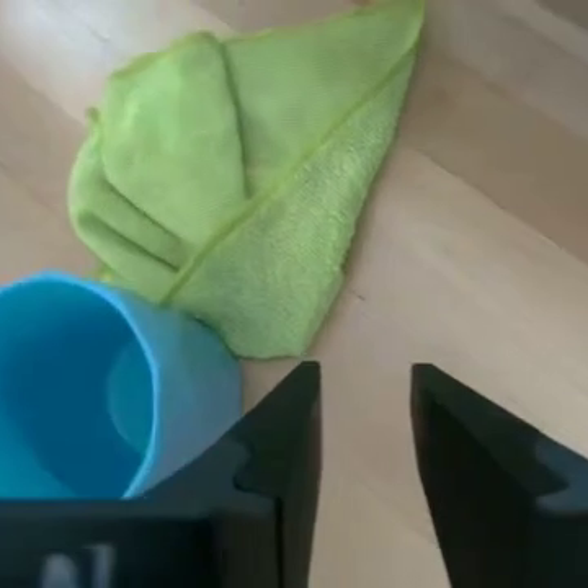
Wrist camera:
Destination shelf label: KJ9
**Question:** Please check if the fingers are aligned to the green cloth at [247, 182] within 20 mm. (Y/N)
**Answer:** N.

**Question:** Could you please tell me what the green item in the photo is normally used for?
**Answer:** It is a cloth, normally used for wiping and cleaning surfaces.

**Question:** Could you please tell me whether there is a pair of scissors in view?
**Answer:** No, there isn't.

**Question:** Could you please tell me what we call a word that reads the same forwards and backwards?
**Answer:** A word that reads the same in both directions is called a palindrome.

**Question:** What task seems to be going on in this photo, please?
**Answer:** The gripper seems to be getting ready to pick up or move one of the items on the surface, though exactly which one isn't clear.

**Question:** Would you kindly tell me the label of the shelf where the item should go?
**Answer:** Shelf KJ9

